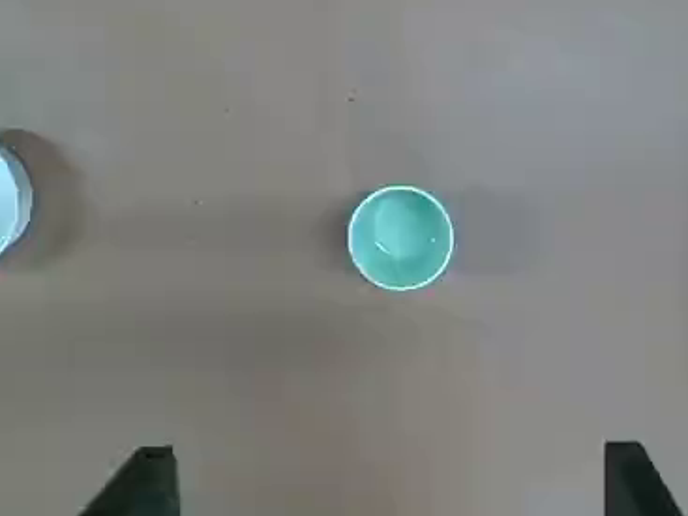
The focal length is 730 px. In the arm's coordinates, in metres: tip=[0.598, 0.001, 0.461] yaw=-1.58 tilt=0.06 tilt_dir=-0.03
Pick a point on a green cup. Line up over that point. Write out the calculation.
Green cup: at (400, 229)
Where the gripper would land: (428, 232)
Offset right in the picture ≈ -0.022 m
Offset up in the picture ≈ 0.001 m
Picture right, in the arm's axes = (cos(yaw), sin(yaw)) = (cos(-1.58), sin(-1.58)) = (-0.009, -1.000)
Picture up, in the arm's axes = (-sin(yaw), cos(yaw)) = (1.000, -0.009)
Move = offset right * picture right + offset up * picture up = -0.022 * (-0.009, -1.000) + 0.001 * (1.000, -0.009) = (0.001, 0.022) m
New position = tip + move = (0.598, 0.001) + (0.001, 0.022) = (0.599, 0.023) m
Length of the move = sqrt(0.001^2 + 0.022^2) = 0.022 m
Lined up already (within 0.02 m)? 0.022 >= 0.02, so no
